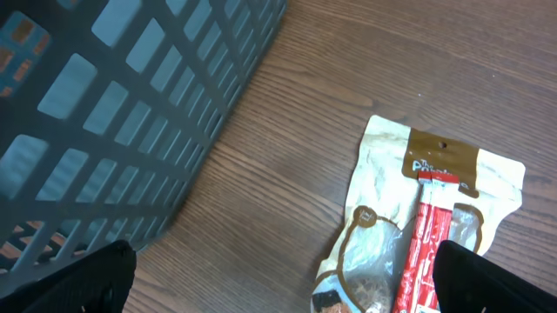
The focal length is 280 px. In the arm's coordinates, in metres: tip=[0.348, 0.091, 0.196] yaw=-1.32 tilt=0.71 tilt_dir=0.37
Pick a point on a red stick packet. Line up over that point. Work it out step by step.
Red stick packet: pixel (416, 298)
Going straight down, the gripper lands at: (297, 239)
Offset right in the image ~ 0.100 m
Offset up in the image ~ -0.044 m
Image right, in the arm's axes = (cos(yaw), sin(yaw)) = (cos(-1.32), sin(-1.32)) = (0.248, -0.969)
Image up, in the arm's axes = (-sin(yaw), cos(yaw)) = (0.969, 0.248)
Move = offset right * image right + offset up * image up = 0.100 * (0.248, -0.969) + (-0.044) * (0.969, 0.248) = (-0.018, -0.108) m
Target = tip + move = (0.348, 0.091) + (-0.018, -0.108) = (0.330, -0.017) m
Length of the move = sqrt((-0.018)**2 + (-0.108)**2) = 0.109 m
Lined up already (within 0.02 m)? 0.109 >= 0.02, so no
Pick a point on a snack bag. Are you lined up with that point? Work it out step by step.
Snack bag: pixel (401, 150)
Going straight down, the gripper lands at: (297, 239)
Offset right in the image ~ 0.108 m
Offset up in the image ~ 0.090 m
Image right, in the arm's axes = (cos(yaw), sin(yaw)) = (cos(-1.32), sin(-1.32)) = (0.248, -0.969)
Image up, in the arm's axes = (-sin(yaw), cos(yaw)) = (0.969, 0.248)
Move = offset right * image right + offset up * image up = 0.108 * (0.248, -0.969) + 0.090 * (0.969, 0.248) = (0.114, -0.082) m
Target = tip + move = (0.348, 0.091) + (0.114, -0.082) = (0.462, 0.009) m
Length of the move = sqrt(0.114**2 + (-0.082)**2) = 0.140 m
Lined up (within 0.02 m)? 0.140 >= 0.02, so no
